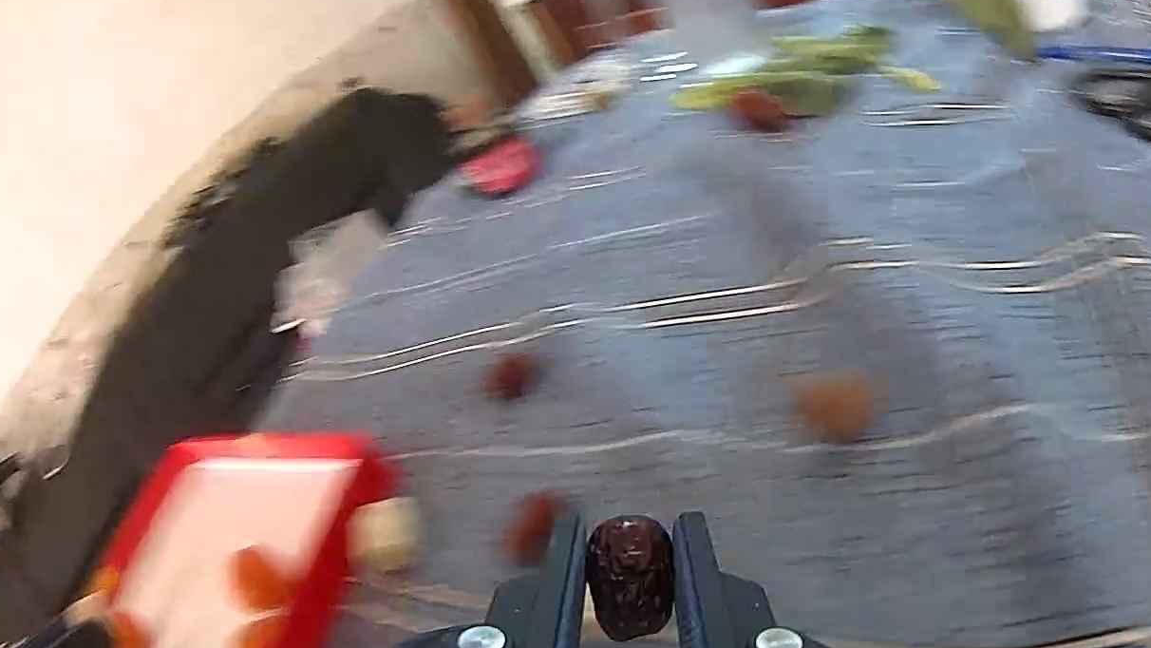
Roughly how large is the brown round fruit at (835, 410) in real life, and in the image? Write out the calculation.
True size ≈ 2.3 cm
Edges: (832, 373), (839, 442)
Size in pixels = √((839 - 832)² + (442 - 373)²) = 69 px
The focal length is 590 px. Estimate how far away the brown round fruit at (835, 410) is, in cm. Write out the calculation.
Distance = focal length × true size / size in pixels = 590 × 2.3 / 69 = 19.7 cm
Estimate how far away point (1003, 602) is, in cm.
12.5
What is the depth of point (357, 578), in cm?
24.2
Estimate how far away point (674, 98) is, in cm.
44.3
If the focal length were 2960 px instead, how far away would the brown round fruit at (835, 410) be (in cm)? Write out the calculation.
Distance = focal length × true size / size in pixels = 2960 × 2.3 / 69 = 98.7 cm
